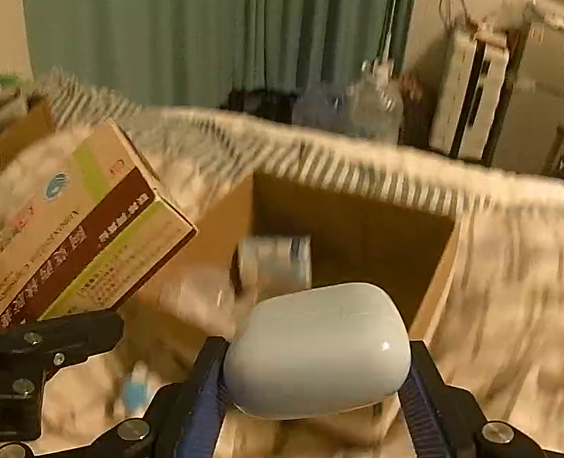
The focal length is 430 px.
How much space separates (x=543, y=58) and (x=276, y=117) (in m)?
1.364

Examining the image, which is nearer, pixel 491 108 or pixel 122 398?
pixel 122 398

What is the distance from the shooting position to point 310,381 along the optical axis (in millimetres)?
96

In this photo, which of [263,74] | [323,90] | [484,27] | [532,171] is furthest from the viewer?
[263,74]

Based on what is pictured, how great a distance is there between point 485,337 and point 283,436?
0.634ft

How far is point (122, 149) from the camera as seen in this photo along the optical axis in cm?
17.0

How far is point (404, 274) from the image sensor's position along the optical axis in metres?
0.415

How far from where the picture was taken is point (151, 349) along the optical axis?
0.407 m

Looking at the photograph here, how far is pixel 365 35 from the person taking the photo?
2200mm

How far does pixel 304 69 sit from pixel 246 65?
0.348m

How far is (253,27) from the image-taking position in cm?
227.3

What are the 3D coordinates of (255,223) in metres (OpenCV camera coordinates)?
(-0.028, -0.006, 0.464)

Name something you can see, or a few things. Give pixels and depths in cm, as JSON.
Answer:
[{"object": "earbud case", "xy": [319, 348], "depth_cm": 9.7}, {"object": "cardboard box", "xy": [351, 216], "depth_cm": 41.0}]

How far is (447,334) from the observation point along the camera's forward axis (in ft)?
1.215

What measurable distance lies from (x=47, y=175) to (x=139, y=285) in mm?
424

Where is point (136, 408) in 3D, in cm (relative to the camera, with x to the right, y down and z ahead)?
(-12.1, 14.5, 31.5)

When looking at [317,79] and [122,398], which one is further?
[317,79]

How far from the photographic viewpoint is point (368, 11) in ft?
6.935
